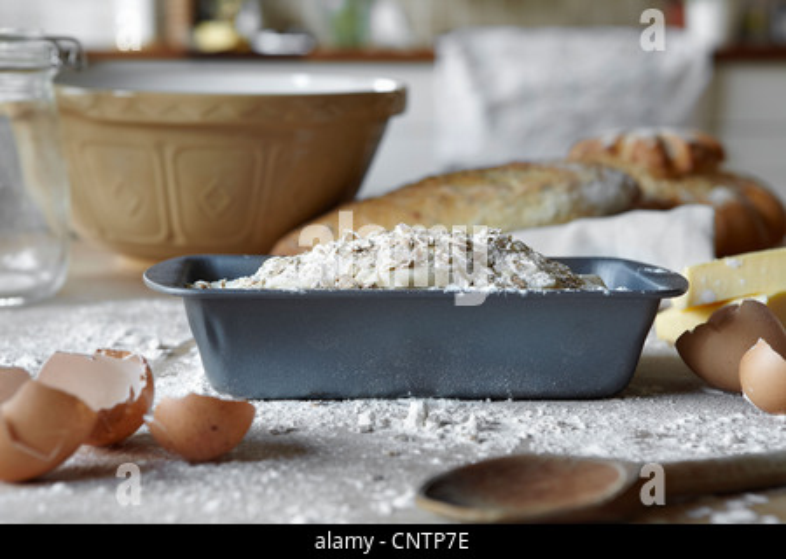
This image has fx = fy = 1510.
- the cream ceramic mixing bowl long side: 9.4 inches.
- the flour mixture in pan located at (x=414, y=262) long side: 8.2 inches.
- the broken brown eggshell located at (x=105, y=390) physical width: 1.9 inches.
